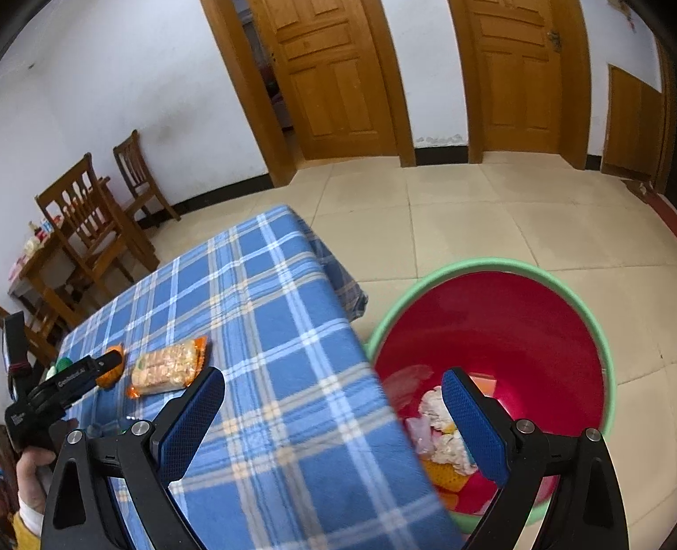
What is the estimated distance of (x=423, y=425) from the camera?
344mm

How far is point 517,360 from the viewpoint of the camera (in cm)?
29.6

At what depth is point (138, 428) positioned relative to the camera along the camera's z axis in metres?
0.058

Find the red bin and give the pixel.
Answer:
(602, 343)

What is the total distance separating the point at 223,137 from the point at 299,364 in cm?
190.4

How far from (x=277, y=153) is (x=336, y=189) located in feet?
1.753

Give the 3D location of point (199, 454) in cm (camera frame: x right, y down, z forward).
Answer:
(-10.9, 13.8, 15.9)

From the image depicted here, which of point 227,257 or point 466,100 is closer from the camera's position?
point 227,257

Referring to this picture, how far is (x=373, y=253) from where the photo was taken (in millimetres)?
1117

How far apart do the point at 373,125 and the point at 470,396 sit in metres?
1.933

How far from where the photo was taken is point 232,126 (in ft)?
5.079

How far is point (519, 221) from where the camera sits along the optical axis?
1045mm

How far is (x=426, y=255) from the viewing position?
3.406ft

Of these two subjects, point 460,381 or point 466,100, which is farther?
point 466,100

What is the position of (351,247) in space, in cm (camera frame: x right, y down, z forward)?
(5.6, -12.0, 118.6)

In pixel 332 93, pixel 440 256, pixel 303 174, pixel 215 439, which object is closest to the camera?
pixel 215 439

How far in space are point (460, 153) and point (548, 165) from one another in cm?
68.9

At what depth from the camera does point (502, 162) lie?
1459 millimetres
